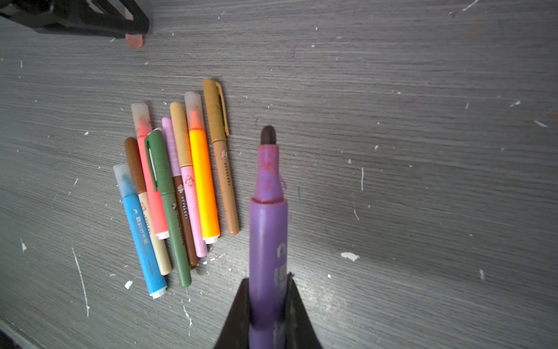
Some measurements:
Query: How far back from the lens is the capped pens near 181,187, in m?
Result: 0.188 m
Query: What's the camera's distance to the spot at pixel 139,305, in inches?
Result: 8.2 in
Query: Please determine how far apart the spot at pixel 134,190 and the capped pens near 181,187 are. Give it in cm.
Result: 6.0 cm
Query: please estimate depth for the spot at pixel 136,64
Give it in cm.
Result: 22.4 cm
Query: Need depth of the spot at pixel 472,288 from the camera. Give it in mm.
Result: 131 mm
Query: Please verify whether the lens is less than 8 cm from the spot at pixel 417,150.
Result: No
